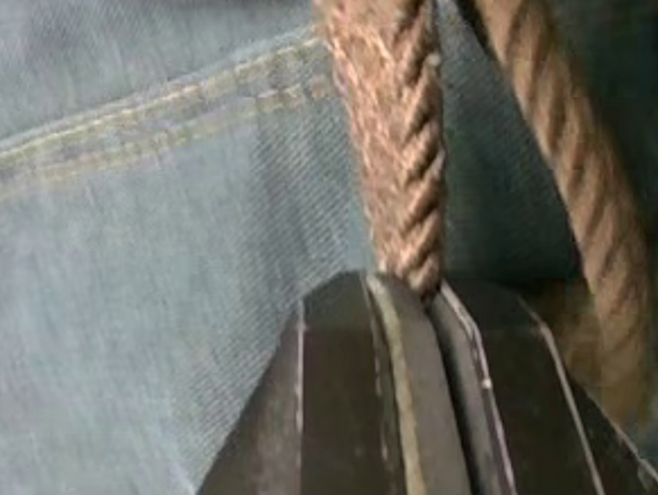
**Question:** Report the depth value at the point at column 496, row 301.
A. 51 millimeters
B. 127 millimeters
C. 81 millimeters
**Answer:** C.

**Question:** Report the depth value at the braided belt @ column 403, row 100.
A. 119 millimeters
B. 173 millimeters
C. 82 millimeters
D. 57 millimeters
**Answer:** C.

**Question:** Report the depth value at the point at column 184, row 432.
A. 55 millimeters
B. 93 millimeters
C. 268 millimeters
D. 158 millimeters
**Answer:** D.

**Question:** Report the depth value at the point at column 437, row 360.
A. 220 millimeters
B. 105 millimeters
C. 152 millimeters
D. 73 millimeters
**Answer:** D.

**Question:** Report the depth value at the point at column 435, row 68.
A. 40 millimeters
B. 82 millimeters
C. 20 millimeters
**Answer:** B.

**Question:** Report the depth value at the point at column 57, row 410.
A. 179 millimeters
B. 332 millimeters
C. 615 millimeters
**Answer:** A.

